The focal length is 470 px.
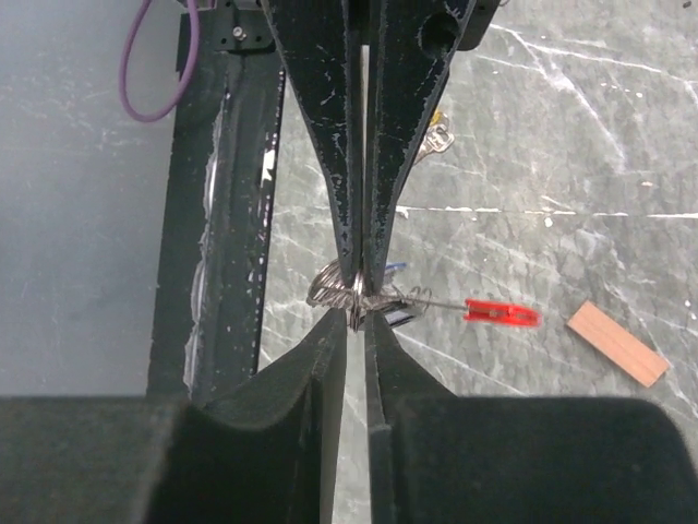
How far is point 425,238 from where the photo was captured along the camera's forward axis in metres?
0.420

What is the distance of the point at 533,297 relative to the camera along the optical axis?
0.388m

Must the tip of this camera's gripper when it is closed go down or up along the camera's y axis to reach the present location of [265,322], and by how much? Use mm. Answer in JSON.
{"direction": "down", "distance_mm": 40}

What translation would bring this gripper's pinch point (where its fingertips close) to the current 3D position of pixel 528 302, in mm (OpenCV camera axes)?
(149, 16, 240)

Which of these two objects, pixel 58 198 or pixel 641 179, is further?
pixel 58 198

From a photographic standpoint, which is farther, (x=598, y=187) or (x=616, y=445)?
(x=598, y=187)

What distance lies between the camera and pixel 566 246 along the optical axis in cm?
38.4

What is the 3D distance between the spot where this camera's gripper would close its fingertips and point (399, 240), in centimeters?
28.4

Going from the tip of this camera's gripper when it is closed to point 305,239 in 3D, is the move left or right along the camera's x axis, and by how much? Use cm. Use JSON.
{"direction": "left", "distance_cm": 4.2}

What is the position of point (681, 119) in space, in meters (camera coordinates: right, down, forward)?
(0.269, -0.115, 0.366)

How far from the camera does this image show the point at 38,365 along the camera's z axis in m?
0.533

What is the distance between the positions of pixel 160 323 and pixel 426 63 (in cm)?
45.1

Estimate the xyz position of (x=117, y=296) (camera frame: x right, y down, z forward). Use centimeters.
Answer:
(-24.4, 3.6, 50.9)

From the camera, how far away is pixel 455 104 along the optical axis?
423mm

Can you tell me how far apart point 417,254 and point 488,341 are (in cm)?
9.6

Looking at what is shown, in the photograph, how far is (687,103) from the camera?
36.6 centimetres

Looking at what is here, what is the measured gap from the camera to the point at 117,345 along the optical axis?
19.81 inches

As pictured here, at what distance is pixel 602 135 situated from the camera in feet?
1.258

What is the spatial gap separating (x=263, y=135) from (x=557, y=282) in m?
0.310

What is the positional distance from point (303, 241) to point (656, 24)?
35.7 cm

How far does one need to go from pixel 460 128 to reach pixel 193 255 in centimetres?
28.8

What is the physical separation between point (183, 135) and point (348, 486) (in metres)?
0.381

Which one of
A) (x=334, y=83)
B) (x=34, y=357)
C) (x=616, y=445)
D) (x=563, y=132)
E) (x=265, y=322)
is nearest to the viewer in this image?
(x=616, y=445)

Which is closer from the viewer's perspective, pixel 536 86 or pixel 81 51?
pixel 536 86

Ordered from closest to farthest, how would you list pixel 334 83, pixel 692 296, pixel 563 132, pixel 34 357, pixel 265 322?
pixel 334 83 < pixel 692 296 < pixel 563 132 < pixel 265 322 < pixel 34 357

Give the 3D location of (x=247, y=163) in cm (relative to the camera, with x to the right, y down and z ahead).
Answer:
(-10.2, -9.9, 47.9)

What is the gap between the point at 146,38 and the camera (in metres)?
0.528
